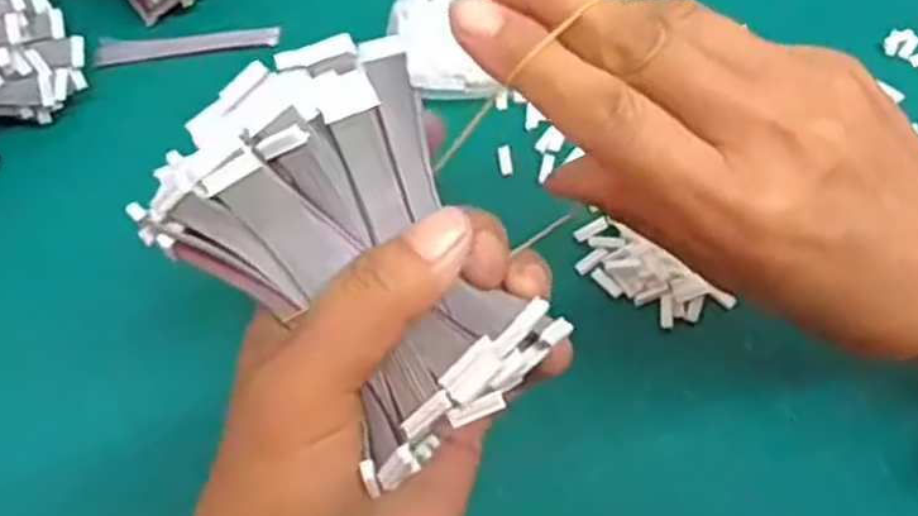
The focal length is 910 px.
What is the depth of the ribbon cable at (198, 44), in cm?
43.6
